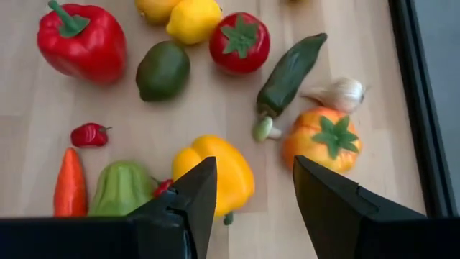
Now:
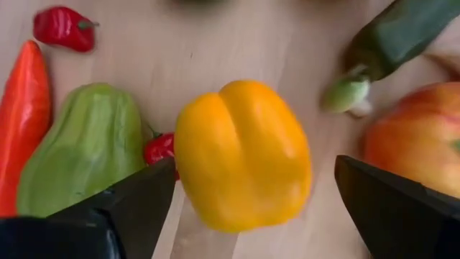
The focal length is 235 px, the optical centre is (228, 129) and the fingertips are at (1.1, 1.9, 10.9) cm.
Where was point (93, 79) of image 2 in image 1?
[111, 160]
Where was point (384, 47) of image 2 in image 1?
[271, 100]
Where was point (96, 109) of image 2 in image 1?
[122, 174]
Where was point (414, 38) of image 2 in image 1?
[285, 92]
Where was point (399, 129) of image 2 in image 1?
[291, 139]
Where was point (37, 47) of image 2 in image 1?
[73, 150]
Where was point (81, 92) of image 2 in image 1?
[111, 167]
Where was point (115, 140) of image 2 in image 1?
[136, 191]
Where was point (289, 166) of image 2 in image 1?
[241, 179]
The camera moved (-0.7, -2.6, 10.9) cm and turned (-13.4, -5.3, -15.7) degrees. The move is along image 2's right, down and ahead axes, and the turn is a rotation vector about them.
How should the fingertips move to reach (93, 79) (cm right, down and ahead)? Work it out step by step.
Match in image 1: (111, 160)
Lens distortion: small
With the camera's turn undone = (111, 160) rotated by (13.4, 5.3, 15.7) degrees = (139, 76)
Parallax in x = 139 − 93 = 46 px
Pixels from centre = 139 − 228 = -89 px
Depth = (focal length × move right − pixels from centre × move ahead) ÷ parallax = (235 × (-0.7) − (-89) × 10.9) ÷ 46 = (-164.5 − (-970.1)) ÷ 46 = 805.6 ÷ 46 = 17.5 cm
Right of the camera = (x − centre x) × depth ÷ focal length = (93 − 228) × 17.5 ÷ 235 = -10.1 cm
Down from the camera = (y − centre y) × depth ÷ focal length = (79 − 129) × 17.5 ÷ 235 = -3.7 cm
Offset = (right, down, depth) − fingertips = (-10.1, -3.7, 17.5) − (1.1, 1.9, 10.9) = (-11.2, -5.6, 6.6) cm
Would closing now pinch that exact spot? no
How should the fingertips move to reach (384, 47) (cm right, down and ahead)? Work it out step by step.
Match in image 1: (271, 100)
Lens distortion: small
With the camera's turn undone = (271, 100) rotated by (13.4, 5.3, 15.7) degrees = (311, 58)
Parallax in x = 311 − 384 = -73 px
Pixels from centre = 311 − 228 = 83 px
Depth = (focal length × move right − pixels from centre × move ahead) ÷ parallax = (235 × (-0.7) − 83 × 10.9) ÷ (-73) = (-164.5 − 904.7) ÷ (-73) = -1069.2 ÷ (-73) = 14.6 cm
Right of the camera = (x − centre x) × depth ÷ focal length = (384 − 228) × 14.6 ÷ 235 = 9.7 cm
Down from the camera = (y − centre y) × depth ÷ focal length = (47 − 129) × 14.6 ÷ 235 = -5.1 cm
Offset = (right, down, depth) − fingertips = (9.7, -5.1, 14.6) − (1.1, 1.9, 10.9) = (8.6, -7.0, 3.7) cm
Would closing now pinch that exact spot? no
